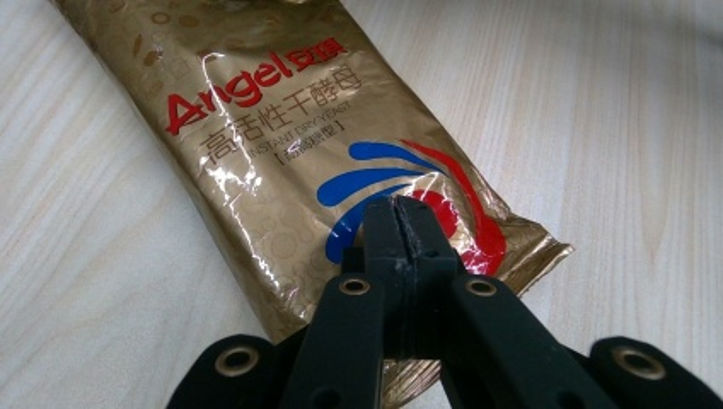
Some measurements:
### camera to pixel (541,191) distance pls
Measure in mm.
149

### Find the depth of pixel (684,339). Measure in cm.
13.5

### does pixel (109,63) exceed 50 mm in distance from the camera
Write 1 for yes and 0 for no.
1

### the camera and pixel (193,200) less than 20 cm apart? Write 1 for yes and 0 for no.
1

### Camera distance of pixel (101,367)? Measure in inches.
4.2

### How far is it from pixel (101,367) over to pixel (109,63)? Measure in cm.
9.7

